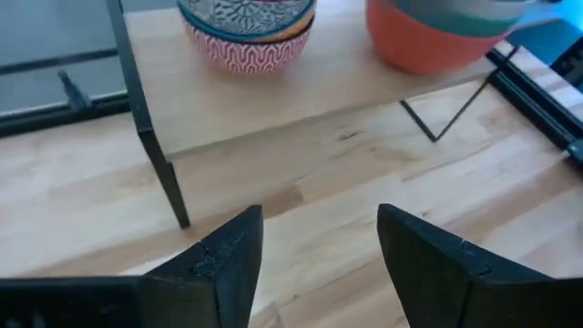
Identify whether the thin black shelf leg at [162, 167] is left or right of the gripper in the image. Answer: left
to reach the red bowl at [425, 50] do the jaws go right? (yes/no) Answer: yes
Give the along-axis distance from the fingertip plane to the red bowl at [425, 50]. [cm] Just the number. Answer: 21.7
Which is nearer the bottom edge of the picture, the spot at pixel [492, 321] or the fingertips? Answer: the spot at pixel [492, 321]
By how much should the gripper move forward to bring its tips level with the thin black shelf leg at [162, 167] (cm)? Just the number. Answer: 12.8
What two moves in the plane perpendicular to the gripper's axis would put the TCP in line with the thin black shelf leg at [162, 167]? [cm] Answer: left: 11.7 and down: 2.6
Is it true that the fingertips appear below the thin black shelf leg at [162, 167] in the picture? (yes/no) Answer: yes
